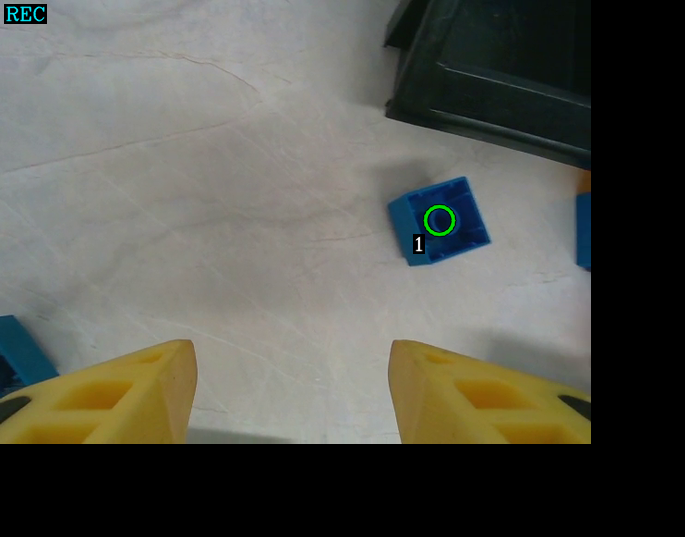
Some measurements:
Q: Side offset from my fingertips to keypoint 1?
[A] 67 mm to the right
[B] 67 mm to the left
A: A
